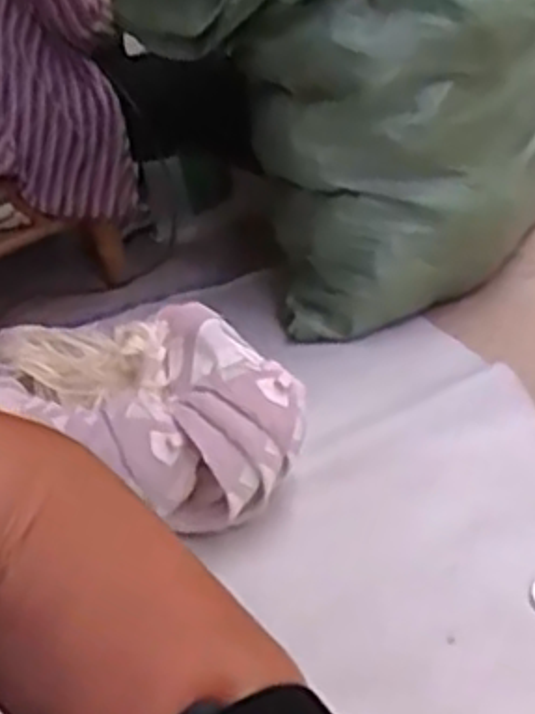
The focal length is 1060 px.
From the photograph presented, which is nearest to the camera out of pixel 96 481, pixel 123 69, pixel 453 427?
pixel 96 481

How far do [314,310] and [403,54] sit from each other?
1.278ft

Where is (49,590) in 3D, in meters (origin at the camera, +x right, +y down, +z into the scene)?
(-0.063, 0.068, 0.315)

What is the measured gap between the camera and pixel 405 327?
1548mm

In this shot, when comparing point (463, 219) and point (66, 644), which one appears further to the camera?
point (463, 219)

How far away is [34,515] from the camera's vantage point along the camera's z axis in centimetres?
32.7

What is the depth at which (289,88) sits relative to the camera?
1413 millimetres

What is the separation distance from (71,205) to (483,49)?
670 mm

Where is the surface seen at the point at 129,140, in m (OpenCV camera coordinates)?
(-0.207, -0.328, 1.658)

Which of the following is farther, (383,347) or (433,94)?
(383,347)

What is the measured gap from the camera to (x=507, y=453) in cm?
124.1

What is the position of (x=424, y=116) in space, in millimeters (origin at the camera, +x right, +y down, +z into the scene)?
(199, -303, 1343)

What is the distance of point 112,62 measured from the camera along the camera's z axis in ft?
5.262

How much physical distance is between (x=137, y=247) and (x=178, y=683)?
65.77 inches

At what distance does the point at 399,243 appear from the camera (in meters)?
1.441

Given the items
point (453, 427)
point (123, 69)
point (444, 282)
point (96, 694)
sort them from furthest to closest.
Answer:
point (123, 69) > point (444, 282) > point (453, 427) > point (96, 694)

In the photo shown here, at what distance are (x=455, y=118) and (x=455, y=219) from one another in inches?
7.72

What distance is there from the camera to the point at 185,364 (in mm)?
1270

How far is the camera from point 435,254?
143.1cm

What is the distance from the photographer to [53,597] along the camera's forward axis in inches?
12.33

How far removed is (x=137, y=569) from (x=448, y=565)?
833 mm

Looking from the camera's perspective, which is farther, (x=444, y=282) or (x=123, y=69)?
(x=123, y=69)

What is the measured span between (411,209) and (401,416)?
28.0 cm
